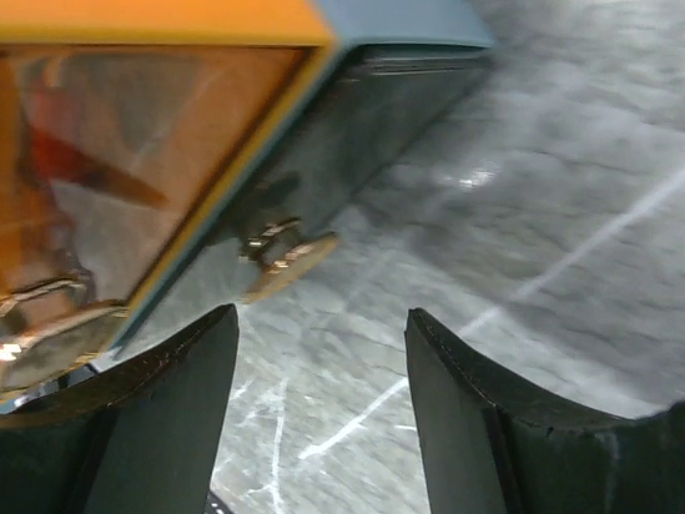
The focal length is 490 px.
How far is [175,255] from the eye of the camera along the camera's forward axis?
130 millimetres

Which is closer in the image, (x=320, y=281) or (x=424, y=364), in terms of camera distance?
(x=424, y=364)

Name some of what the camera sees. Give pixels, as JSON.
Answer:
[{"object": "clear side panel", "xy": [90, 171]}, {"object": "brass latch", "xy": [282, 253]}]

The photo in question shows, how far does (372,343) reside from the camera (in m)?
0.20

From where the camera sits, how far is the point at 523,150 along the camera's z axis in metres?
0.14

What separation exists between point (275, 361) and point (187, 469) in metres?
0.15

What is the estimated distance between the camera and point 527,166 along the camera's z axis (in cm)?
14.5

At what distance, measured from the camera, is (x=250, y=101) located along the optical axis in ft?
0.29

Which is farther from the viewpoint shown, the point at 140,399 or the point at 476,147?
the point at 476,147

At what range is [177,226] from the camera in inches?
4.69

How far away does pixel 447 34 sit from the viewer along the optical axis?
112 millimetres

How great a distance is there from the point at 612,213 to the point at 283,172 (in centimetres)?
9.0

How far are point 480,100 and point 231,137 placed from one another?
8.5 centimetres

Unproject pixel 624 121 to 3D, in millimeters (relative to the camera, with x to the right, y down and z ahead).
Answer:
(73, -35, 126)

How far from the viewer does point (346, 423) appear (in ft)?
0.76

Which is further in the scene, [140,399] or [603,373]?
[603,373]

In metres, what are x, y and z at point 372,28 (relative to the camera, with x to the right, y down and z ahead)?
(0.005, -0.042, 0.089)
